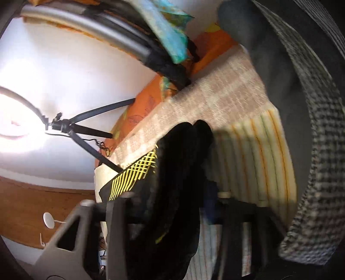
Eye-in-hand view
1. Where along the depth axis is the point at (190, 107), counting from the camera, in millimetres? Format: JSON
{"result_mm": 146}
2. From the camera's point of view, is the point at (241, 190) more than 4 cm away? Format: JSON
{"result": true}
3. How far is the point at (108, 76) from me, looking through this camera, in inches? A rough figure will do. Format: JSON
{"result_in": 8}
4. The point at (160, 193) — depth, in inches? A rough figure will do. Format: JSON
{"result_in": 3}
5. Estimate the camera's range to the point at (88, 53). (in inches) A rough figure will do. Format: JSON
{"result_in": 6}
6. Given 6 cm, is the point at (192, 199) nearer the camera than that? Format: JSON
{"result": false}
